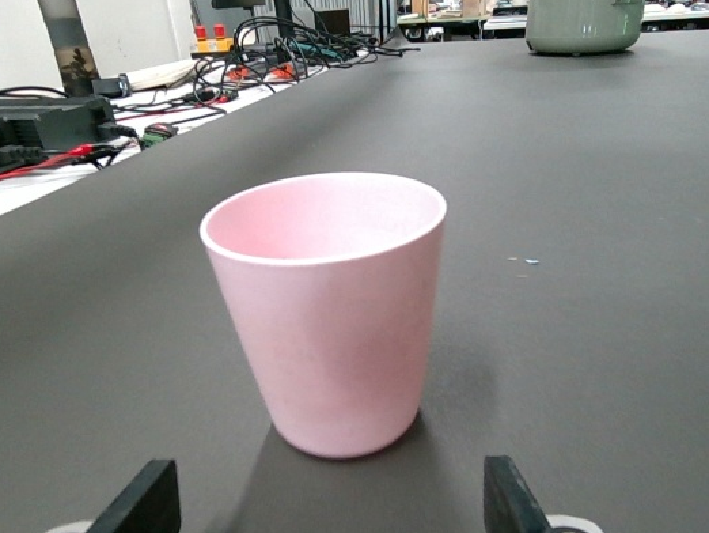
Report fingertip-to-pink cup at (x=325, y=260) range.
3.1 inches.

